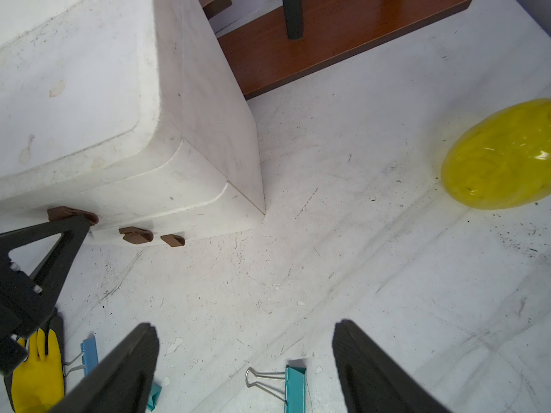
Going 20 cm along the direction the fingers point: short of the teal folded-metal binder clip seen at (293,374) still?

no

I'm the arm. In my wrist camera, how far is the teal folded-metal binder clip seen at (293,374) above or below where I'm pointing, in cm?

down by 21.7

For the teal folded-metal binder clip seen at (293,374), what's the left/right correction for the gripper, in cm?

right by 6.2

